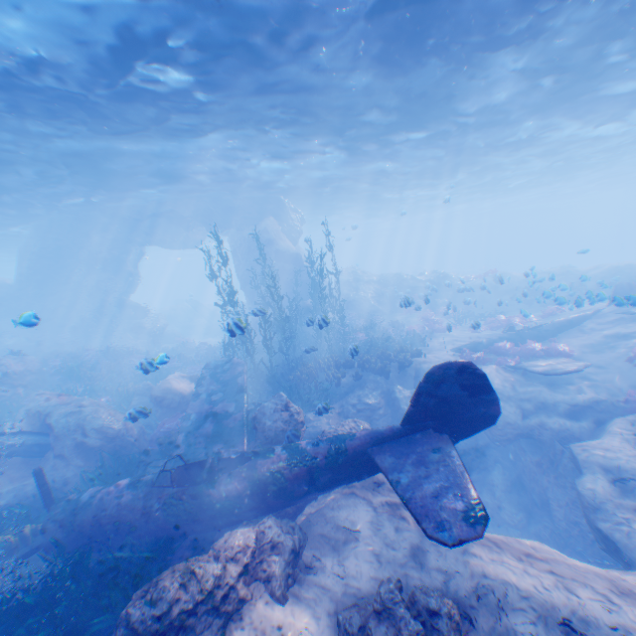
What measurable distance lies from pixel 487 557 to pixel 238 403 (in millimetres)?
8205

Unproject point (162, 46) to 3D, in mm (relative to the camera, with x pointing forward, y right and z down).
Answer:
(9320, -4558, -7966)

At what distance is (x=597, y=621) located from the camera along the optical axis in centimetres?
407

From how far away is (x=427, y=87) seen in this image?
1359cm

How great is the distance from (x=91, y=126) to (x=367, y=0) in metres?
11.7

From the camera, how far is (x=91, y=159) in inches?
644

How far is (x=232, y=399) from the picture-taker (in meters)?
11.4

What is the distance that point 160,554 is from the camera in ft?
23.0

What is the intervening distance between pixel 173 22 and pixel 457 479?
1269 centimetres

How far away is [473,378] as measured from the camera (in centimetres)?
647

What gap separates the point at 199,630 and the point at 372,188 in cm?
3217

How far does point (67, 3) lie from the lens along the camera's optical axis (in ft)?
24.9

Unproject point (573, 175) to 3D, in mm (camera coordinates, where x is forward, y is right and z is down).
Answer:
(37656, 30302, -16886)

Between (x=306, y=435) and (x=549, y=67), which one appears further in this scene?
(x=549, y=67)

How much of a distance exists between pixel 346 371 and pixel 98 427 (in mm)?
10169

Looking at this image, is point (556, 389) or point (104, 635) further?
point (556, 389)

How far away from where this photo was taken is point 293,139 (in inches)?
674

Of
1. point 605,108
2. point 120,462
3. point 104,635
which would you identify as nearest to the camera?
point 104,635

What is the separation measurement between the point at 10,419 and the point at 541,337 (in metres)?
27.6

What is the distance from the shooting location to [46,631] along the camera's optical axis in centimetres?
520

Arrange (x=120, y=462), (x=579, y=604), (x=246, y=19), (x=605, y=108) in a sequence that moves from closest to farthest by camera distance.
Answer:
(x=579, y=604) < (x=246, y=19) < (x=120, y=462) < (x=605, y=108)

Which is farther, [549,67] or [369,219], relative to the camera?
[369,219]

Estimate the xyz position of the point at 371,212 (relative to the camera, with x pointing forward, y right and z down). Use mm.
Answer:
(45812, 7659, -15247)
